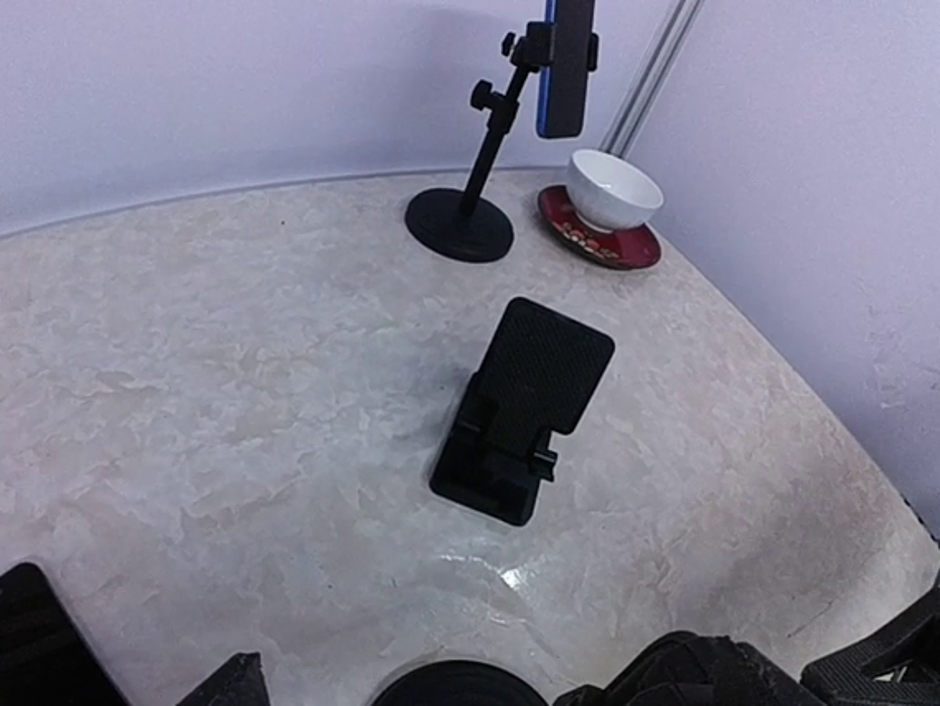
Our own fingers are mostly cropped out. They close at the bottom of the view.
<question>Tell me the sideways distance I'd have to cover to line up with the black phone at x=50, y=700. No need to be exact.</question>
<answer>Left: 21 centimeters</answer>
<question>Tell me the sideways distance I'd have to cover to line up with the folding black holder at x=535, y=383. No need to be exact.</question>
<answer>Right: 3 centimeters</answer>
<question>Is moving up or moving down in the wrist cam view what aims the gripper at the black phone at x=50, y=700?</question>
<answer>Down</answer>
<question>How far away from the viewer does the black phone at x=50, y=700 sit? No need to be exact.</question>
<answer>20 centimeters</answer>
